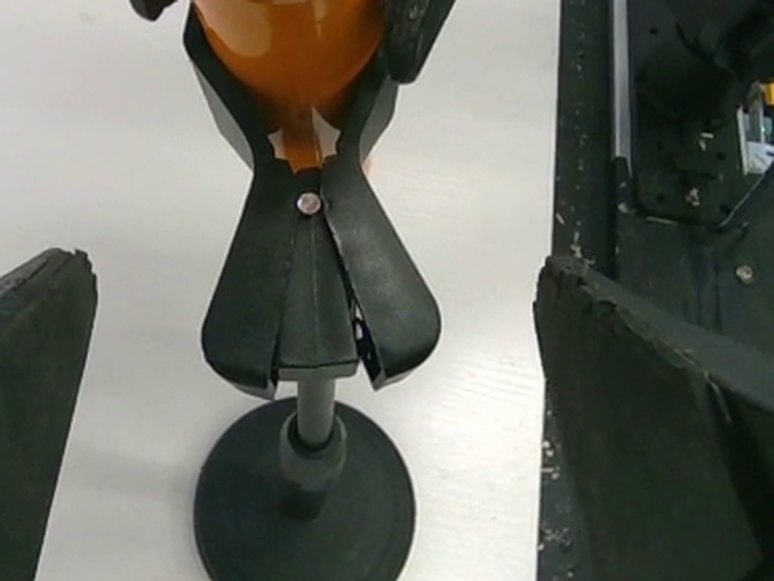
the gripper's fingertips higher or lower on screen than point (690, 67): lower
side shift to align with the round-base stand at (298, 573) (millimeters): left: 12
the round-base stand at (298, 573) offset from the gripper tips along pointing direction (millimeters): 18
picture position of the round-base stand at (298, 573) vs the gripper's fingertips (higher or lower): lower
